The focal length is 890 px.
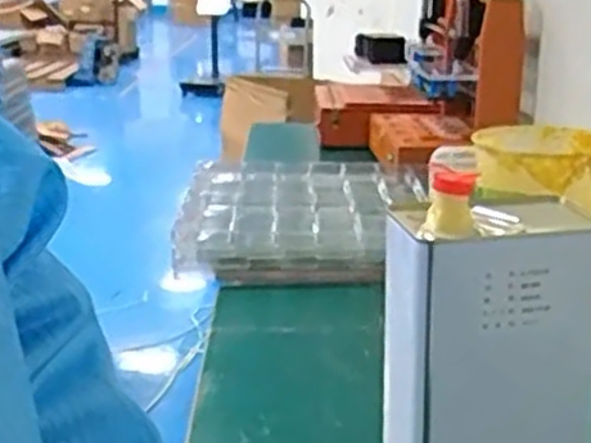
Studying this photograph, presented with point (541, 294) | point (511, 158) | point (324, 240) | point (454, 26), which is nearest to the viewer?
point (541, 294)

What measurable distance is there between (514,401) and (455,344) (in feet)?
0.259

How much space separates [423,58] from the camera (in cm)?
209.0

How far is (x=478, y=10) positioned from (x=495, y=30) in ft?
0.260

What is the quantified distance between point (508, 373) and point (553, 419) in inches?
2.75

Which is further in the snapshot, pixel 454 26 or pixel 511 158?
pixel 454 26

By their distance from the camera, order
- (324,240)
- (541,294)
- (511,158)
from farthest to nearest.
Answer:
1. (324,240)
2. (511,158)
3. (541,294)

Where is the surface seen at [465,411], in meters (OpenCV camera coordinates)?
(0.140, 0.155, 0.721)

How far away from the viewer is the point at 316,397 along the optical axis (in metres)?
0.996

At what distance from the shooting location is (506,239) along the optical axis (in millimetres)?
674

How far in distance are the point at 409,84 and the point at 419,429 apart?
1470 millimetres

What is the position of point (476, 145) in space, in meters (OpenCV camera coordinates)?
(0.215, -0.090, 1.043)

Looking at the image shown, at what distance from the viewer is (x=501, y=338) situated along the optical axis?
70.9 centimetres

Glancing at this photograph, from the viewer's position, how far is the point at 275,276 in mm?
1324

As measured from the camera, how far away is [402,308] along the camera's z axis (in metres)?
0.728

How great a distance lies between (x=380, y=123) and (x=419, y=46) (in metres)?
0.261

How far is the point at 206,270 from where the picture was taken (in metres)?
1.331

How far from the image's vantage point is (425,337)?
2.328 ft

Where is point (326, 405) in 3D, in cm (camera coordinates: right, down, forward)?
(3.6, 20.1, 98.0)

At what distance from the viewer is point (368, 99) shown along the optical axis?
2218 millimetres

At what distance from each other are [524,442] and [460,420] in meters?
0.066

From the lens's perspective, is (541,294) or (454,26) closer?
(541,294)
